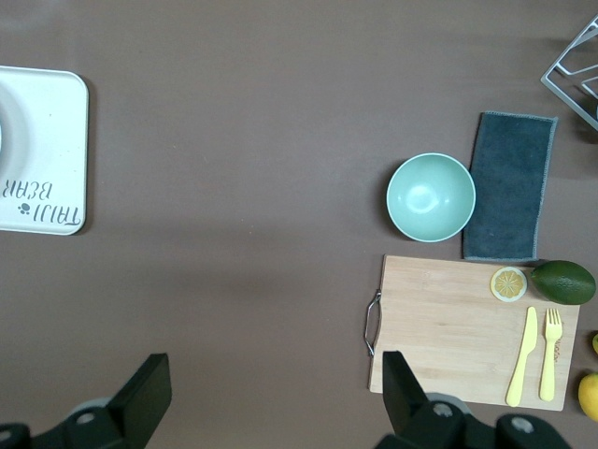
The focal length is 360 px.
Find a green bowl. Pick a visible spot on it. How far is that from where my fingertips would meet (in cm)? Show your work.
Where the fingertips would meet: at (277, 357), depth ≈ 16.4 cm
Green bowl: at (431, 194), depth ≈ 57.5 cm
Forward = object depth - fingertip depth = 57.5 - 16.4 = 41.1 cm
Right of the fingertips ≈ 21.8 cm
Down from the fingertips ≈ -11.0 cm
Distance = √(forward² + right² + down²) = √(41.1² + 21.8² + (-11.0)²) = 47.8 cm
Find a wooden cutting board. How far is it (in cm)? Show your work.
Location: (458, 336)
Edges: (379, 322), (573, 342)
Apparent size = √((573 - 379)² + (342 - 322)²) = 195 px
Actual size ≈ 32.5 cm
Depth = focal length × actual size / apparent size = 360 × 32.5 / 195 = 60.0 cm
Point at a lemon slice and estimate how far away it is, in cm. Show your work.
Location: (507, 282)
Edges: (491, 284), (526, 284)
Apparent size = 526 - 491 = 35 px
Actual size ≈ 5.8 cm
Depth = focal length × actual size / apparent size = 360 × 5.8 / 35 = 59.7 cm
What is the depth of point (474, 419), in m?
0.10
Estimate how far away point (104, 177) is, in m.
0.59
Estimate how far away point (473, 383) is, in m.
0.60
